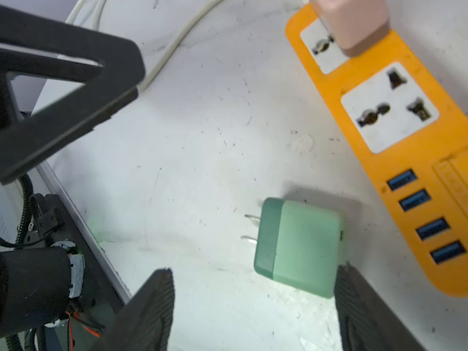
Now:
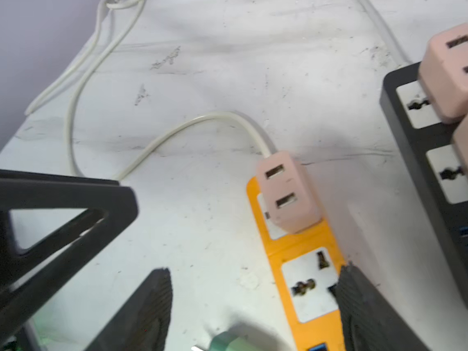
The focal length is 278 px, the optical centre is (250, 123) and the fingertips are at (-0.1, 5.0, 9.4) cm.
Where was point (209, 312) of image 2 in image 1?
[259, 186]
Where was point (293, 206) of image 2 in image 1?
out of view
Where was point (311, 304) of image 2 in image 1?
[386, 130]
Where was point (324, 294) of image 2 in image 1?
[402, 114]
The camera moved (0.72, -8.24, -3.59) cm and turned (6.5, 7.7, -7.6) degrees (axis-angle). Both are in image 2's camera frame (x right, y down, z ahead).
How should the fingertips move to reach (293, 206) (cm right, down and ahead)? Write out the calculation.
Match in image 1: out of view, so can't triangulate
Estimated depth ≈ 16.0 cm
Right of the camera ≈ 2.5 cm
Down from the camera ≈ 4.5 cm
From the fingertips = (right, down, depth) - fingertips = (2.5, 4.5, 16.0) - (-0.1, 5.0, 9.4) = (2.6, -0.5, 6.6) cm
Between the fingers? no
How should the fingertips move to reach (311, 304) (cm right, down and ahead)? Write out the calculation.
Match in image 1: (386, 130)
Lens distortion: small, but non-square pixels can throw off triangulation
Estimated depth ≈ 17.8 cm
Right of the camera ≈ 3.9 cm
Down from the camera ≈ 10.9 cm
From the fingertips = (right, down, depth) - fingertips = (3.9, 10.9, 17.8) - (-0.1, 5.0, 9.4) = (4.0, 5.9, 8.4) cm
Between the fingers? no
